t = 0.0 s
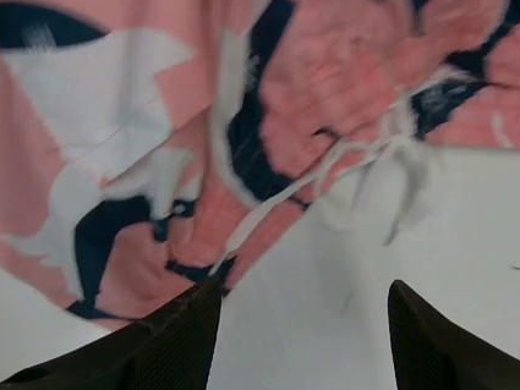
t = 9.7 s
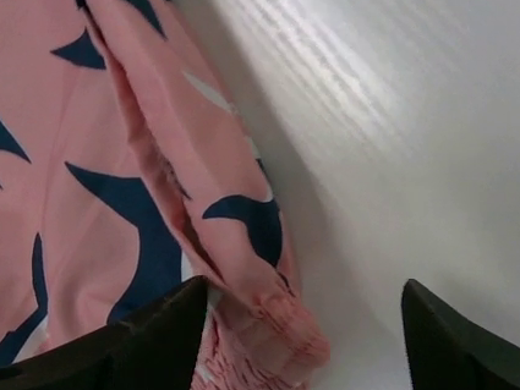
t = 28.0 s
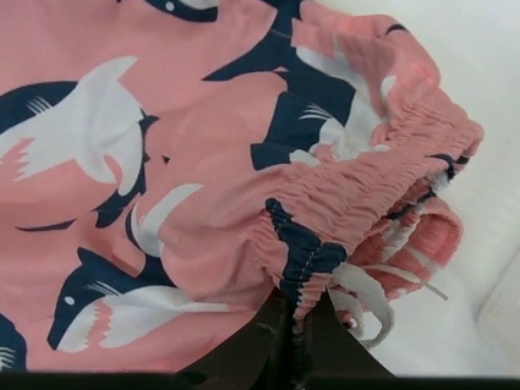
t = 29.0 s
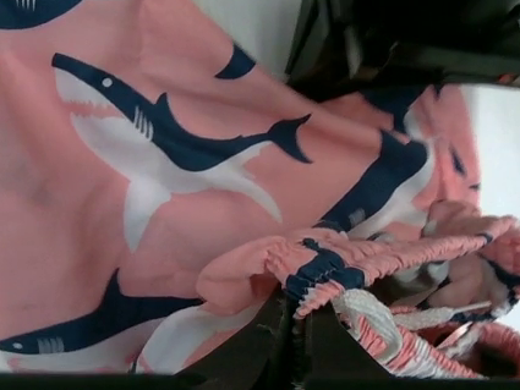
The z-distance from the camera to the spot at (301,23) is 24.6cm.
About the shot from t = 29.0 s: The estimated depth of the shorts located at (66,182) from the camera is 23.1cm.
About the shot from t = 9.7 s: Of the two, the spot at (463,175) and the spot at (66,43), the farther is the spot at (66,43).
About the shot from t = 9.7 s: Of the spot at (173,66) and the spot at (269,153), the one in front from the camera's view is the spot at (173,66).
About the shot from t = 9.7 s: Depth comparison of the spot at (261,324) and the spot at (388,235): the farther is the spot at (388,235).
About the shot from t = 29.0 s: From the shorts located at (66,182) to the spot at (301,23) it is 13.5cm.
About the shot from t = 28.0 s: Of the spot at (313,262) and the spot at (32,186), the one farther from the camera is the spot at (32,186).
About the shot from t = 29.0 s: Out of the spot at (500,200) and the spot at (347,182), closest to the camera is the spot at (347,182).
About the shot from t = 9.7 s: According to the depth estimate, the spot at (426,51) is 17.2cm from the camera.
